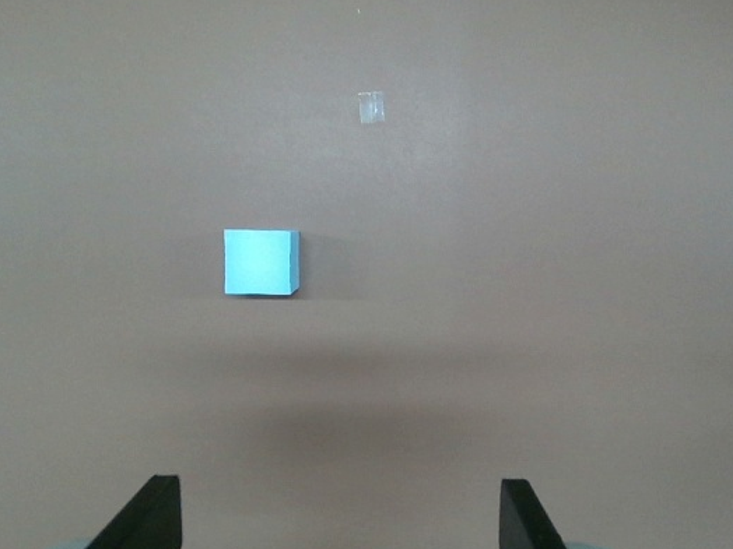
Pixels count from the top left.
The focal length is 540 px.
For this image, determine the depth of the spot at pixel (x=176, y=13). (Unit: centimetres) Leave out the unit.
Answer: 53.0
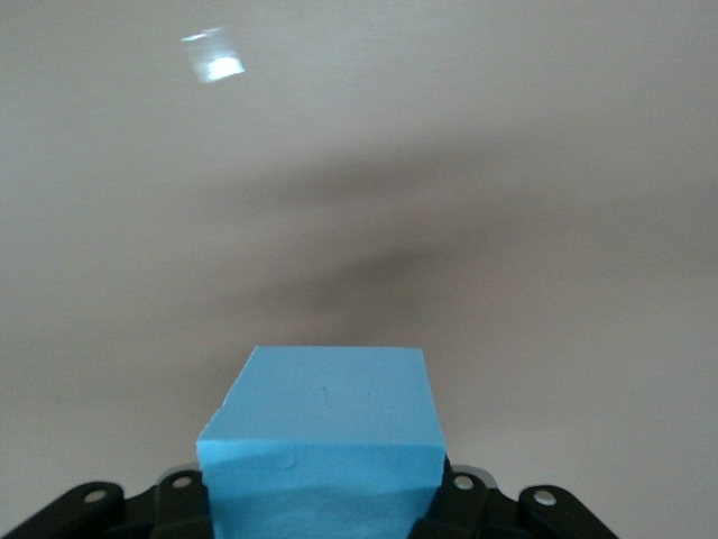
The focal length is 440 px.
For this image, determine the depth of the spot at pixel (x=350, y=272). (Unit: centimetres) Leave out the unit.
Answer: 34.5
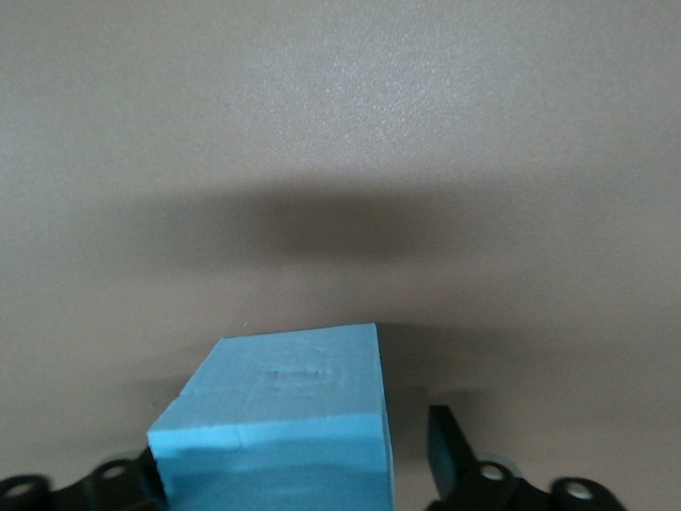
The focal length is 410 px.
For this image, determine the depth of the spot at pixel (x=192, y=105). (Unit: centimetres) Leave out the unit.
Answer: 13.7
